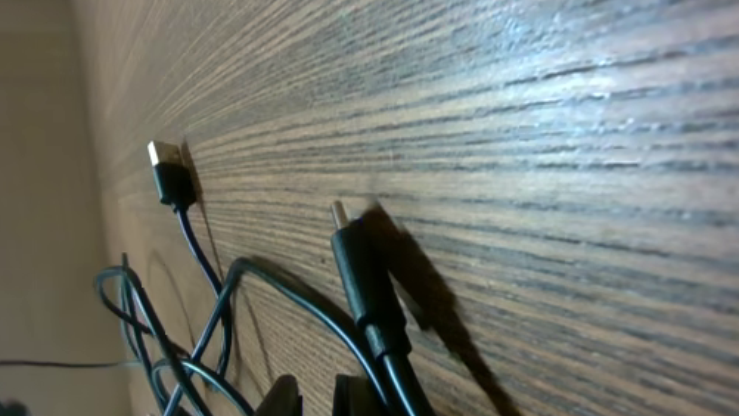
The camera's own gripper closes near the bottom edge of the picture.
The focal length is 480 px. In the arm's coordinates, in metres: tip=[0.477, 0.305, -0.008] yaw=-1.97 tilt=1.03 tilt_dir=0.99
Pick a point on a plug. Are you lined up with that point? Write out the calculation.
Plug: pixel (171, 173)
Going straight down, the gripper lands at: (353, 386)
Error right in the picture ≈ -0.120 m
Error up in the picture ≈ 0.027 m
Picture right, in the arm's axes = (cos(yaw), sin(yaw)) = (cos(-1.97), sin(-1.97)) = (-0.389, -0.921)
Picture up, in the arm's axes = (-sin(yaw), cos(yaw)) = (0.921, -0.389)
Move = error right × picture right + error up × picture up = -0.120 × (-0.389, -0.921) + 0.027 × (0.921, -0.389) = (0.072, 0.100) m
New position = tip + move = (0.477, 0.305) + (0.072, 0.100) = (0.549, 0.405) m
Length of the move = √(0.072² + 0.100²) = 0.123 m
Lined up (within 0.02 m)? 0.123 ≥ 0.02, so no
